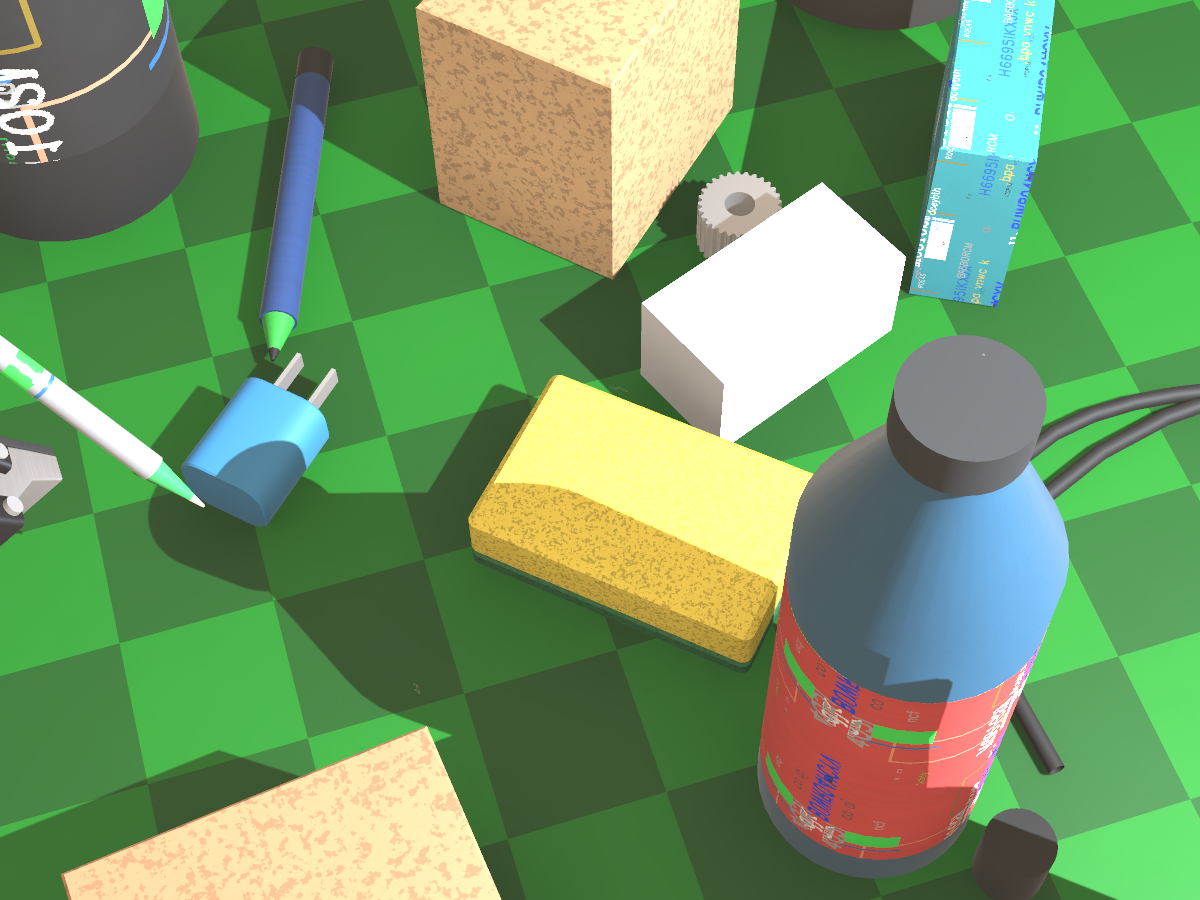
### How far does the cap near (1014, 855) lie from the point of view of this shot in inches? A rough figure will do.
Close to 20 inches.

### From where this photo was taken, how far away is the gear near (733, 209) in inches? A rough figure will do.
It's 25 inches away.

### What's the depth of the sponge near (642, 521) in this frame in inches? A rough figure will do.
22 inches, roughly.

### Tell me whether the spot at (833, 479) is closer to the camera than the charger near (259, 446).
yes

